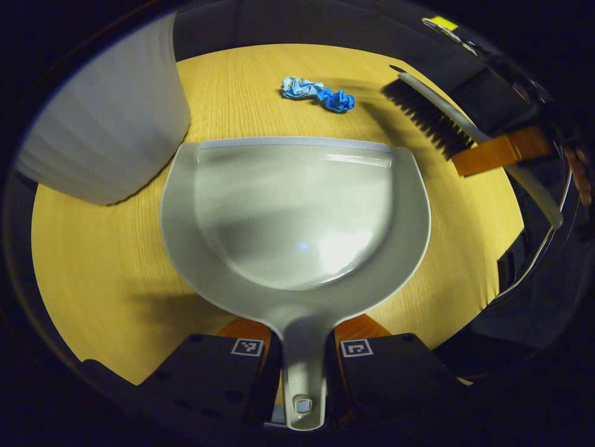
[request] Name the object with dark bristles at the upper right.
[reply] A brush
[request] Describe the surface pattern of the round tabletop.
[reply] Light wood grain
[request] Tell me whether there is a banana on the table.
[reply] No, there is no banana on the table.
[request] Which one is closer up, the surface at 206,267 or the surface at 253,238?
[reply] the surface at 206,267
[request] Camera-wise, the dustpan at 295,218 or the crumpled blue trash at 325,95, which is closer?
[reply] the dustpan
